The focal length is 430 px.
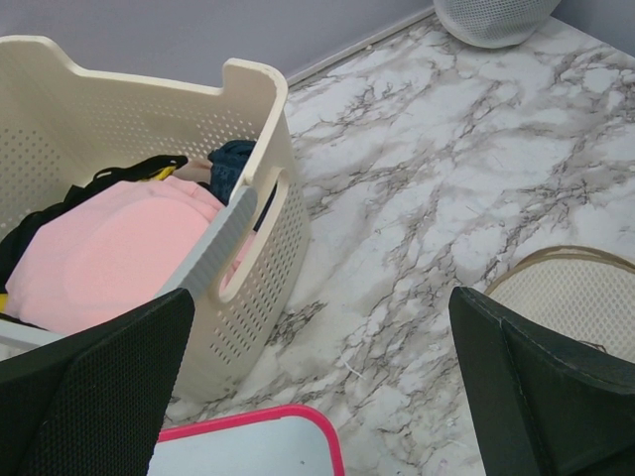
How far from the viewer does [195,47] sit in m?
0.572

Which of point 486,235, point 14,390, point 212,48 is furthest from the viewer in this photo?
point 212,48

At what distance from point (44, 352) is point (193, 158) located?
1.490ft

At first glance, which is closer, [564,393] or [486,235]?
[564,393]

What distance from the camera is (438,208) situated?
19.27 inches

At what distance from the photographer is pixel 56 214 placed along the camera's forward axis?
476 mm

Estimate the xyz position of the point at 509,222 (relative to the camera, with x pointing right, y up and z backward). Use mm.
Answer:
(213, 17, -464)

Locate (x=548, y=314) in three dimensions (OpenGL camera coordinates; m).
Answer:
(0.223, -0.074, -0.400)

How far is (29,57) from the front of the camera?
0.464m

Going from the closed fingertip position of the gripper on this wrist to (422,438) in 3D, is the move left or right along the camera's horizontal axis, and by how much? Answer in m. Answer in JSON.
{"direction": "right", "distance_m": 0.089}

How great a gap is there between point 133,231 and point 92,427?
30.3 centimetres

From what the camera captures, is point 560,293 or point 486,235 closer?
point 560,293

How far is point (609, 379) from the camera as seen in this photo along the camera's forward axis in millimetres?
66

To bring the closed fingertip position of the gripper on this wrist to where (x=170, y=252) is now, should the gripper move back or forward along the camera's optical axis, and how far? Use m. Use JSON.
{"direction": "forward", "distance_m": 0.212}

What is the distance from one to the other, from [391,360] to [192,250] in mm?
228

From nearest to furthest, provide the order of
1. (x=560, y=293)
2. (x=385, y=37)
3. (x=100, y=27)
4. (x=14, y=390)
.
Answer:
1. (x=14, y=390)
2. (x=560, y=293)
3. (x=100, y=27)
4. (x=385, y=37)

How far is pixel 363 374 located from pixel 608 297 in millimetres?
248

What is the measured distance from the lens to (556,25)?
25.24 inches

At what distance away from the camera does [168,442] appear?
0.775 feet

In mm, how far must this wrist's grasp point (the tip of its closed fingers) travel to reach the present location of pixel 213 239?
138

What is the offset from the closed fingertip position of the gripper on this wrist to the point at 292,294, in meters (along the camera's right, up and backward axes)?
(-0.027, -0.039, -0.312)

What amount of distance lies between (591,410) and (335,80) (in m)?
0.642

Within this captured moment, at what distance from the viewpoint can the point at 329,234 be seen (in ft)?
1.623

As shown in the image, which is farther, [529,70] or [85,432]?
[529,70]

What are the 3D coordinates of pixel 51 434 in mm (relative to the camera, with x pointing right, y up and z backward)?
(-47, -35, -77)

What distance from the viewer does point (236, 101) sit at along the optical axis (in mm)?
405

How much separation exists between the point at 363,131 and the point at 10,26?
0.404 m
